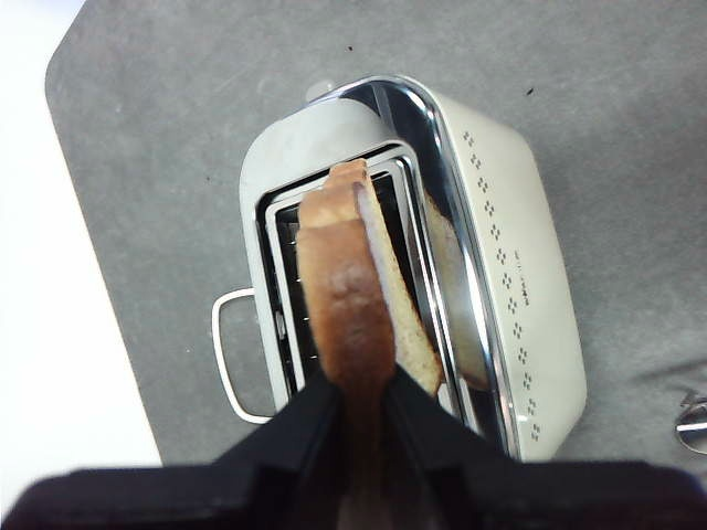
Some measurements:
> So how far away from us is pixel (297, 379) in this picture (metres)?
0.309
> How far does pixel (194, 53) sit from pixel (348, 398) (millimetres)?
627
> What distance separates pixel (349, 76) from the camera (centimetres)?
49.3
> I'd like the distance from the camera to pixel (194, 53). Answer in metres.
0.624
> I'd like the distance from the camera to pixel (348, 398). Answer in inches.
4.3
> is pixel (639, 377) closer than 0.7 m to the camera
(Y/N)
Y
